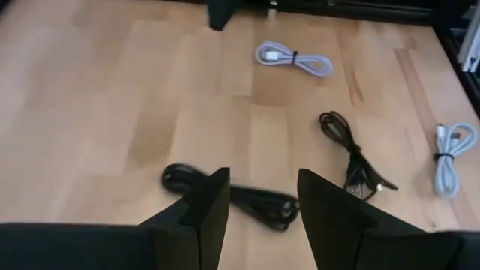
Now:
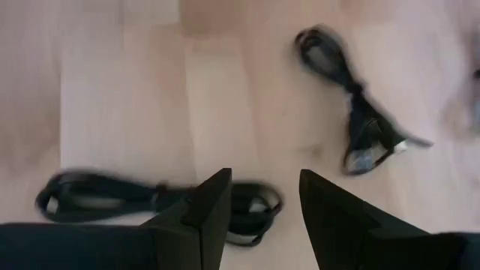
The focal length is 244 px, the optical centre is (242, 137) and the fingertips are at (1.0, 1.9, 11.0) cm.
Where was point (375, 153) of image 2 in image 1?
[362, 188]
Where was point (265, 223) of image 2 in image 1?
[291, 217]
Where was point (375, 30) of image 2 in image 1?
[369, 120]
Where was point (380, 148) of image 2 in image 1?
[366, 188]
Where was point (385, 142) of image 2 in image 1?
[370, 185]
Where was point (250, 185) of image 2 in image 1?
[282, 194]
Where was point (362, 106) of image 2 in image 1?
[355, 159]
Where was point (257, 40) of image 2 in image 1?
[296, 114]
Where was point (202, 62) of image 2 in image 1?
[262, 120]
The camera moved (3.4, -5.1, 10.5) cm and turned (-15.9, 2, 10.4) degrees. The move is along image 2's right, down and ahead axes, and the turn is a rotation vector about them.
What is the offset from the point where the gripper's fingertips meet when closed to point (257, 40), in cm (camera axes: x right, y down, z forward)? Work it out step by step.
In image 1: (296, 114)
Lens distortion: small
With the camera's turn undone = (296, 114) rotated by (15.9, -2, -10.4) degrees = (279, 33)
Parallax in x = 279 - 257 = 22 px
Pixels from centre = 279 - 242 = 37 px
Depth = (focal length * move right - pixels from centre * move ahead) / parallax = (244 * 3.4 - 37 * 10.5) / 22 = (829.6 - 388.5) / 22 = 441.1 / 22 = 20.1 cm
Right of the camera = (x - centre x) * depth / focal length = (257 - 242) * 20.1 / 244 = 1.2 cm
Down from the camera = (y - centre y) * depth / focal length = (40 - 137) * 20.1 / 244 = -8.0 cm
From the fingertips = (right, down, depth) - fingertips = (1.2, -8.0, 20.1) - (1.0, 1.9, 11.0) = (0.2, -9.9, 9.1) cm
Between the fingers? no
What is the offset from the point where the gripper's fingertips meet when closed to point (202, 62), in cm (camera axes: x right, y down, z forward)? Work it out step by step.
In image 1: (262, 120)
Lens distortion: small
With the camera's turn undone = (262, 120) rotated by (15.9, -2, -10.4) degrees = (244, 46)
Parallax in x = 244 - 202 = 42 px
Pixels from centre = 244 - 242 = 2 px
Depth = (focal length * move right - pixels from centre * move ahead) / parallax = (244 * 3.4 - 2 * 10.5) / 42 = (829.6 - 21) / 42 = 808.6 / 42 = 19.3 cm
Right of the camera = (x - centre x) * depth / focal length = (202 - 242) * 19.3 / 244 = -3.2 cm
Down from the camera = (y - centre y) * depth / focal length = (62 - 137) * 19.3 / 244 = -5.9 cm
From the fingertips = (right, down, depth) - fingertips = (-3.2, -5.9, 19.3) - (1.0, 1.9, 11.0) = (-4.2, -7.8, 8.3) cm
Between the fingers? no
